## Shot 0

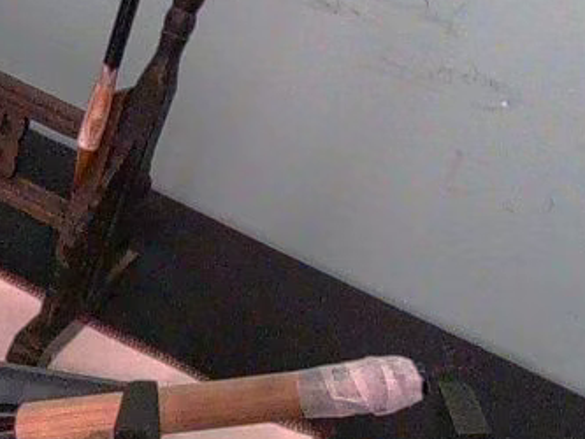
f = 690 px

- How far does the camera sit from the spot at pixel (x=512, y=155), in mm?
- About 426mm
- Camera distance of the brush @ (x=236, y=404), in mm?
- About 195mm
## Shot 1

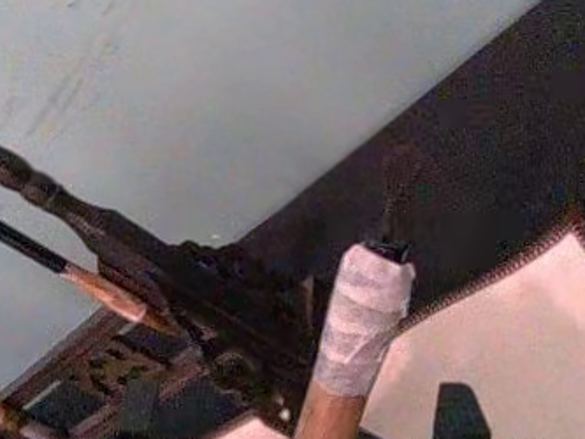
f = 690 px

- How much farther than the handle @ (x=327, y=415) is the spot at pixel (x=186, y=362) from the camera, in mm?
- About 177mm
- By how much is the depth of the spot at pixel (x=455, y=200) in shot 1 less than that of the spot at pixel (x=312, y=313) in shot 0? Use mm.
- 96mm
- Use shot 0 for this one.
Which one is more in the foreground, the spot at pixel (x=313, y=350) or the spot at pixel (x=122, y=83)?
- The spot at pixel (x=313, y=350)
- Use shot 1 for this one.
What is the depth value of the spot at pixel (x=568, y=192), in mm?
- About 284mm
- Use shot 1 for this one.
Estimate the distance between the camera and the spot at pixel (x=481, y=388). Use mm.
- About 263mm
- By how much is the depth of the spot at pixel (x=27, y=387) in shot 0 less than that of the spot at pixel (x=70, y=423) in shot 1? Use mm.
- 127mm
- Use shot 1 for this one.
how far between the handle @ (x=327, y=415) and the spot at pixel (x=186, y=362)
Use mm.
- About 188mm
